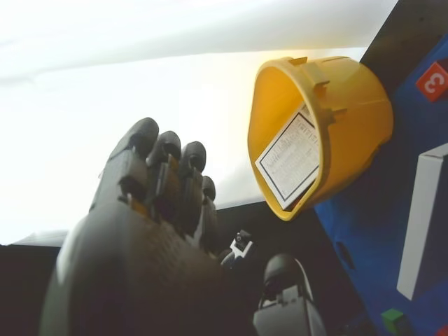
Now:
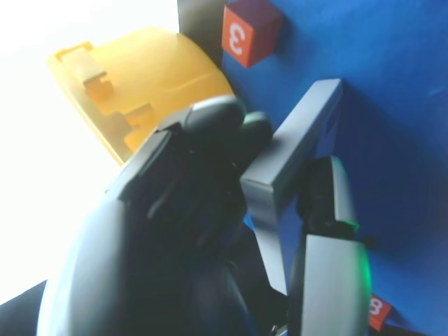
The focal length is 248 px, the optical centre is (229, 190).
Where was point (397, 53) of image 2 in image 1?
out of view
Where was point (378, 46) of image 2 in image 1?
out of view
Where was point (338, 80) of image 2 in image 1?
out of view
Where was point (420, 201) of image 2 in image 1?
out of view
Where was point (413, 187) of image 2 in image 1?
out of view
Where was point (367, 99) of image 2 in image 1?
out of view
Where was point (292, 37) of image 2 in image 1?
out of view
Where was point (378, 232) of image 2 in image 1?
out of view
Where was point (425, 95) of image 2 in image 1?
out of view
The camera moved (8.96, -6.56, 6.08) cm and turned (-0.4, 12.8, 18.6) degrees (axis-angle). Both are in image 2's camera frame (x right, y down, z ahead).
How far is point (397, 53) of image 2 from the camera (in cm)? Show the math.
Match in image 1: out of view, so can't triangulate
Estimated depth ≈ 10.9 cm
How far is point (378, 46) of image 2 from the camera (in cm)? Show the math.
Match in image 1: out of view, so can't triangulate
Estimated depth ≈ 11.2 cm
